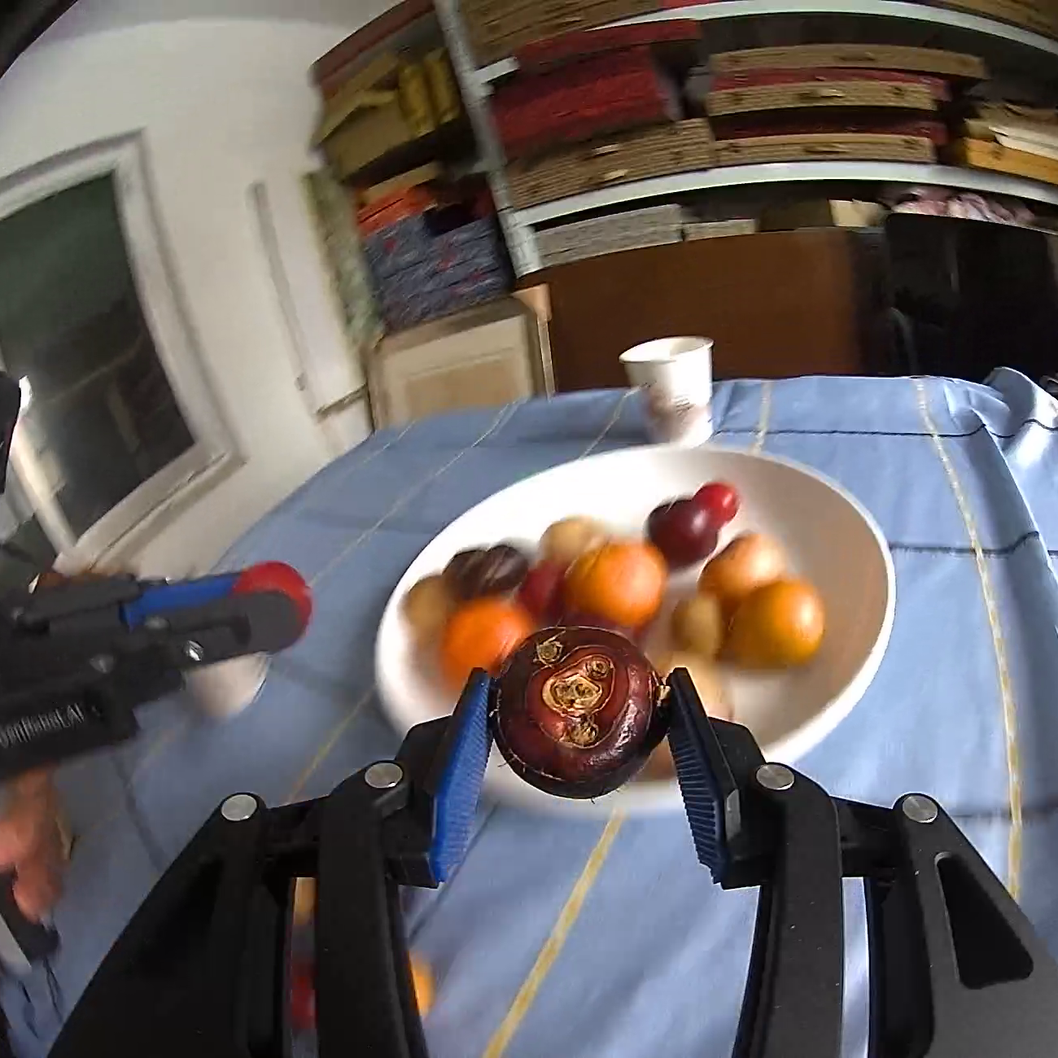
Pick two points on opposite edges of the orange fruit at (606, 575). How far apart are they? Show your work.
True size: about 4.4 cm
Edges: (572, 565), (663, 593)
Size in the image = sqrt((663 - 572)^2 + (593 - 565)^2) = 95 px
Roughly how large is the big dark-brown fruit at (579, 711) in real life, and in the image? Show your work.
True size: about 3.8 cm
Edges: (509, 660), (645, 760)
Size in the image = sqrt((645 - 509)^2 + (760 - 660)^2) = 169 px
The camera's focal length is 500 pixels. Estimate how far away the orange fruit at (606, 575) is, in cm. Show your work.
Distance from the camera = focal length * true size / size in the image = 500 * 4.4 / 95 = 23.2 cm
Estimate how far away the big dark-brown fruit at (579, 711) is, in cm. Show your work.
Distance from the camera = focal length * true size / size in the image = 500 * 3.8 / 169 = 11.2 cm
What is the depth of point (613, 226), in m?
1.088
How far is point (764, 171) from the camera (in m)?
0.840
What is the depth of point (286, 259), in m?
1.151
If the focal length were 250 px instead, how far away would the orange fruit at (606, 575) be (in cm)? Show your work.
Distance from the camera = focal length * true size / size in the image = 250 * 4.4 / 95 = 11.6 cm
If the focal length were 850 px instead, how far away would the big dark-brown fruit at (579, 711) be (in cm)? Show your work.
Distance from the camera = focal length * true size / size in the image = 850 * 3.8 / 169 = 19.1 cm
